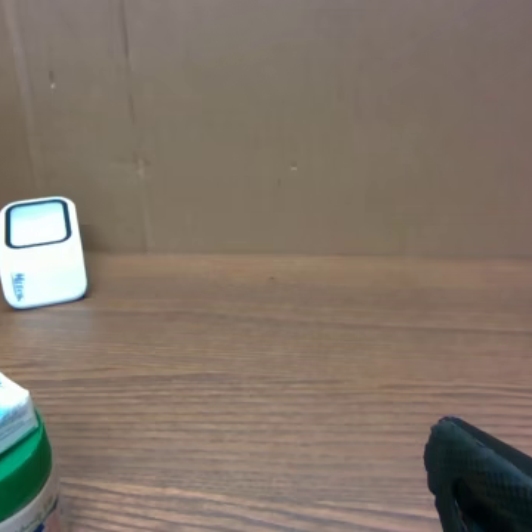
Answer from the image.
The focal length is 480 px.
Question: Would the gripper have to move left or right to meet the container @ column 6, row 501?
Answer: left

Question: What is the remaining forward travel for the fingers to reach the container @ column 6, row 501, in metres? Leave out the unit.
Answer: 0.083

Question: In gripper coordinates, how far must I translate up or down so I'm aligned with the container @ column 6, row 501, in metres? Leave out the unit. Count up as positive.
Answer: -0.122

